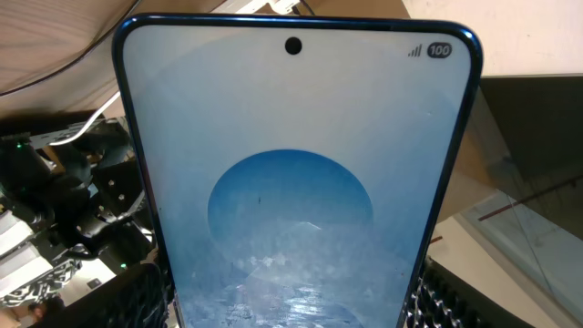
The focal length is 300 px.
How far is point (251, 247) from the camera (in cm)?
8.2
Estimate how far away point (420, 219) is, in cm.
7.6
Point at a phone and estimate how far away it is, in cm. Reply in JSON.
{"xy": [298, 113], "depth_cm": 6.5}
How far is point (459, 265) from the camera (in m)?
2.525
